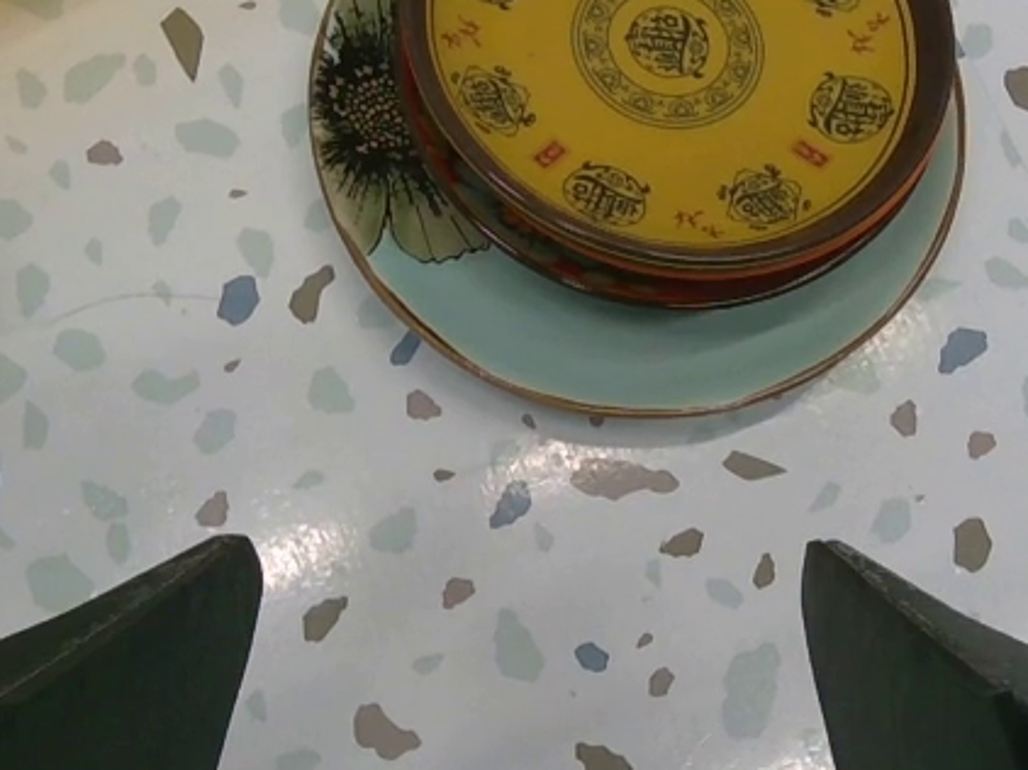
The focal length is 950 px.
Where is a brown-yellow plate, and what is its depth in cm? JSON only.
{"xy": [668, 45], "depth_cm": 26.6}
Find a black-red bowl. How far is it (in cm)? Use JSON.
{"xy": [761, 266], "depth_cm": 24.2}
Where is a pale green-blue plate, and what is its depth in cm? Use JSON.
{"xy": [590, 337], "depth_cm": 27.2}
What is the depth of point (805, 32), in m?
0.272
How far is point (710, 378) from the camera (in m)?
0.268
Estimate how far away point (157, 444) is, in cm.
27.6
